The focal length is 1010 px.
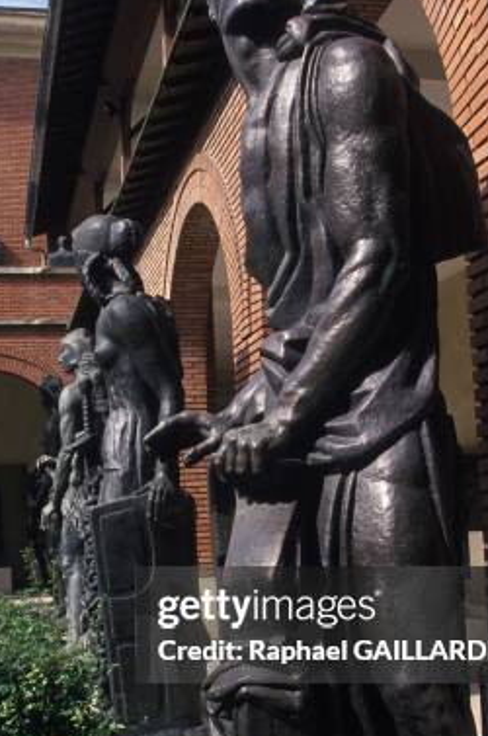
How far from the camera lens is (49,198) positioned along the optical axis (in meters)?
18.1

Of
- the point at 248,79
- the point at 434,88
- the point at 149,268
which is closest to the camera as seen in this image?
the point at 248,79

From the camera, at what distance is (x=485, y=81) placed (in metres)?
3.92

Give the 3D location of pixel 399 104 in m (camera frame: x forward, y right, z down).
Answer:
(2.51, 0.38, -0.64)

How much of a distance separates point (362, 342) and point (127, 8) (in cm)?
1011

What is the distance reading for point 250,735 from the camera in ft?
7.52

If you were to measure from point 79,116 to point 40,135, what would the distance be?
0.68 m

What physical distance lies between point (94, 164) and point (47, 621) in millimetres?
13698

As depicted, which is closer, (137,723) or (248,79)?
(248,79)

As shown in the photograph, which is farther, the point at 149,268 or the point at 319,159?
the point at 149,268

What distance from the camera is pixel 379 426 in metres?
2.40

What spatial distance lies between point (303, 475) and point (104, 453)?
367 centimetres

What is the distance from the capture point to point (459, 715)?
233 cm

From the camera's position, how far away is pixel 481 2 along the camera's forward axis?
3.98 m

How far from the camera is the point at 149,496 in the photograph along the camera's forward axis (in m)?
5.42

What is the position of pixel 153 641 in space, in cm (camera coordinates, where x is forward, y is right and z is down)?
(465, -42, 127)

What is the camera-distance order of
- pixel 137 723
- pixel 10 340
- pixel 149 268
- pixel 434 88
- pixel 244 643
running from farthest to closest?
pixel 10 340
pixel 149 268
pixel 434 88
pixel 137 723
pixel 244 643

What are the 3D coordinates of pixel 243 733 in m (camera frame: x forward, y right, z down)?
(2.31, 0.00, 0.85)

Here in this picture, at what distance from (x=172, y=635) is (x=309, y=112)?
1746 millimetres

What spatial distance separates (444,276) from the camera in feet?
36.0

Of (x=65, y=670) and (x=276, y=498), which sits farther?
(x=65, y=670)

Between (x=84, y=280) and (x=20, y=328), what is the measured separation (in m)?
13.3

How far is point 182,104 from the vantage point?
9022mm
